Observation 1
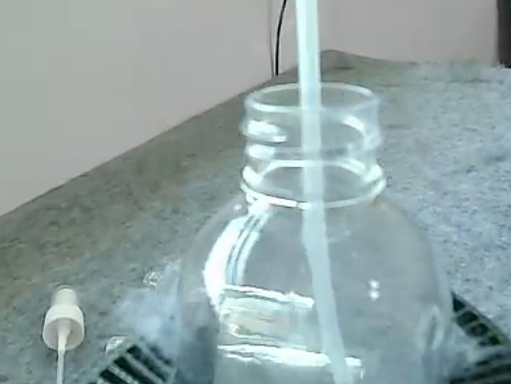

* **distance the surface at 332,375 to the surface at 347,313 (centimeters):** 1.1
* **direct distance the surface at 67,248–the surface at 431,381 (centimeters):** 37.5
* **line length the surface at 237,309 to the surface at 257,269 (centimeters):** 0.8
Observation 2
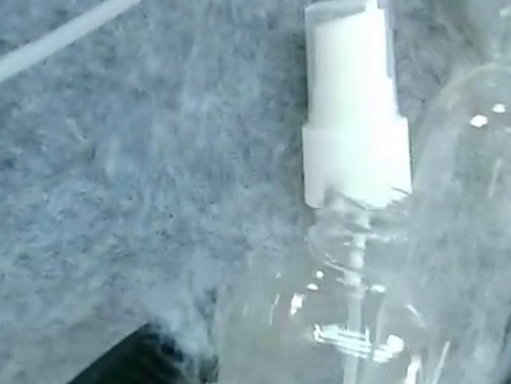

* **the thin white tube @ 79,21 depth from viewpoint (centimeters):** 11.3
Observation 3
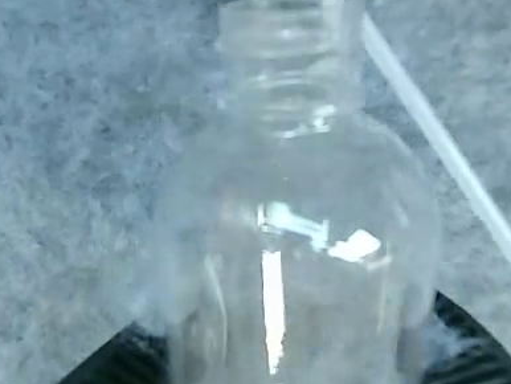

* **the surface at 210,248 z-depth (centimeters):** 13.2
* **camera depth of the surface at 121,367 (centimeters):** 11.9
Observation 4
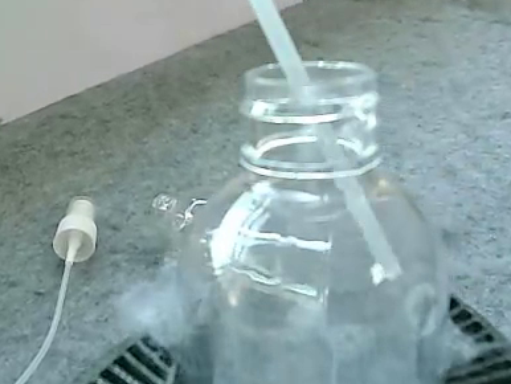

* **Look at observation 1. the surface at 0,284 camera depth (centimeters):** 40.7
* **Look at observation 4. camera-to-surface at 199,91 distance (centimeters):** 50.5
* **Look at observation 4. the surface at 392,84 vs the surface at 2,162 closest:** surface at 2,162
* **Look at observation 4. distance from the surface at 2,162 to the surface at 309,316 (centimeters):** 38.4
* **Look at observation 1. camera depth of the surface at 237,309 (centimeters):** 10.4
